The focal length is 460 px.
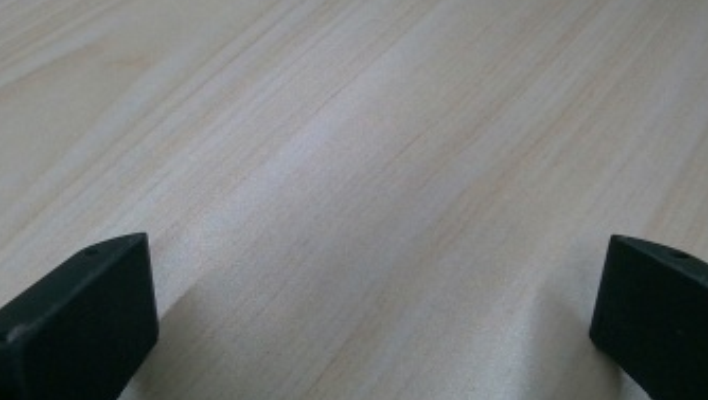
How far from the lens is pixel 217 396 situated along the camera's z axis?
102 mm

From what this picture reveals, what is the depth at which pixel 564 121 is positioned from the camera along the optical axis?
14.2 cm

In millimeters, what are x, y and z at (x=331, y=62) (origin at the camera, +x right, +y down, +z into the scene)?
(-8, -45, 153)

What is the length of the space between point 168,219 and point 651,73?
0.155 metres

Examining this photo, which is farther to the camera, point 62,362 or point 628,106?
point 628,106

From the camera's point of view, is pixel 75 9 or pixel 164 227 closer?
pixel 164 227

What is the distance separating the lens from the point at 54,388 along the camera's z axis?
0.058 metres

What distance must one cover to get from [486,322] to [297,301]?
0.152 feet

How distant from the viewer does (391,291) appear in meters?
0.115

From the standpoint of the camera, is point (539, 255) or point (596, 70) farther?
point (596, 70)

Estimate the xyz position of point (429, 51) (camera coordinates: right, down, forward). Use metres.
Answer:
(0.025, -0.049, 0.156)

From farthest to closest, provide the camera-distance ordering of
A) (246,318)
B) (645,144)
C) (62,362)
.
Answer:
(645,144) > (246,318) > (62,362)

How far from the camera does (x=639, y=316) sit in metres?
0.082

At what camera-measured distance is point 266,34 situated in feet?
0.524

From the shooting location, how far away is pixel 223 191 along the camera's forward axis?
5.08 inches

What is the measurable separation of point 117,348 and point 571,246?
0.108 metres

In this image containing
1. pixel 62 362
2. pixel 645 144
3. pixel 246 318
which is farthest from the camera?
pixel 645 144

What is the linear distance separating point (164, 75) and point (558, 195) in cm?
12.7

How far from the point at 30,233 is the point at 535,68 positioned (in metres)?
0.159

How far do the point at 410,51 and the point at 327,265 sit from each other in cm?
8.0

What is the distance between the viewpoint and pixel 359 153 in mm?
136

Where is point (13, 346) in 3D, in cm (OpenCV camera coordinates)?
(-4.1, 1.8, 5.2)

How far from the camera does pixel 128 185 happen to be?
0.130 m
